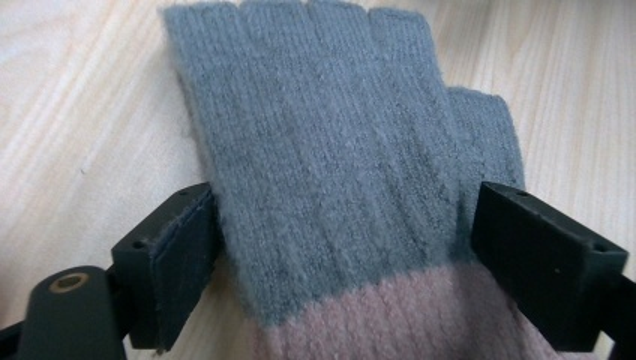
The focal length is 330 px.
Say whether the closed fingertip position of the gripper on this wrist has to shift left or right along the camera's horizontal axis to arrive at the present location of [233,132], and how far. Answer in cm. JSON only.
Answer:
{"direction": "left", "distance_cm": 3.3}

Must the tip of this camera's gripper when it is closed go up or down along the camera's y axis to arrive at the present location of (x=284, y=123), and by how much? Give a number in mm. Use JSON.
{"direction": "up", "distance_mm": 23}

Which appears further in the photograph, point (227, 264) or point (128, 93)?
point (128, 93)

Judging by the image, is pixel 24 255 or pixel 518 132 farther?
pixel 518 132

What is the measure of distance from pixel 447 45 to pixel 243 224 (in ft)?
0.401

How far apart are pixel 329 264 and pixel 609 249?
0.186 feet

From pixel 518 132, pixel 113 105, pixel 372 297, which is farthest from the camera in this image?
pixel 518 132

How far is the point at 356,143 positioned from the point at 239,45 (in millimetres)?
45

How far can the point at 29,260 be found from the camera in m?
0.094

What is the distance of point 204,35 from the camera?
0.094 m

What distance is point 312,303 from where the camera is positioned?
0.260ft

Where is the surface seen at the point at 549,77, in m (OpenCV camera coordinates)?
(0.106, -0.047, 0.148)

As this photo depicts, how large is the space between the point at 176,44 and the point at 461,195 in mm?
93

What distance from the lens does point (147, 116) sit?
113mm

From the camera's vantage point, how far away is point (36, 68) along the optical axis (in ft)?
0.366

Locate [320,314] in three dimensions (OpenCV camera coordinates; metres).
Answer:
(0.000, 0.033, 0.079)

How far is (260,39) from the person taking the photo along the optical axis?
0.316ft

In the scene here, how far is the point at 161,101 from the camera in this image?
11.5 cm

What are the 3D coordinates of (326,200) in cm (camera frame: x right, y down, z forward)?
(0.2, 0.5, 8.6)

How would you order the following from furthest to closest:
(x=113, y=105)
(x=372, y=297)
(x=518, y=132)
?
1. (x=518, y=132)
2. (x=113, y=105)
3. (x=372, y=297)

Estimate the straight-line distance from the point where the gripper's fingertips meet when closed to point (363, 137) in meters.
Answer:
0.029

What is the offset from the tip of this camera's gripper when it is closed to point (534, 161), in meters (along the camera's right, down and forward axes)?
(0.079, -0.015, 0.019)

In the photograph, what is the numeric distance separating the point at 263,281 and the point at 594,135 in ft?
0.509

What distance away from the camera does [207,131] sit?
88 millimetres

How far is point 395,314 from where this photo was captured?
83mm

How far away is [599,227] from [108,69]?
19.7 centimetres
